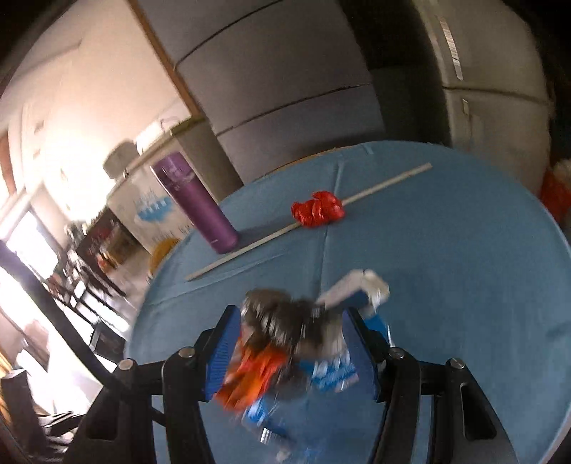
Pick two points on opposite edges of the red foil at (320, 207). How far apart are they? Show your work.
True size: about 9.8 cm
Opposite edges: (293, 217), (341, 201)
Size in pixels = sqrt((341 - 293)^2 + (217 - 201)^2) = 51 px
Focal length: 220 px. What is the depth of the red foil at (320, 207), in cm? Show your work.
Depth = focal length * true size / size in pixels = 220 * 9.8 / 51 = 42.3 cm
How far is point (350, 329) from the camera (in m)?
0.102
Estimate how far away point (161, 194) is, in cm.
109.3
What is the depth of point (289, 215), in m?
0.500
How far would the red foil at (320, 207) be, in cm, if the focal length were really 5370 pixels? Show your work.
Depth = focal length * true size / size in pixels = 5370 * 9.8 / 51 = 1031.9 cm
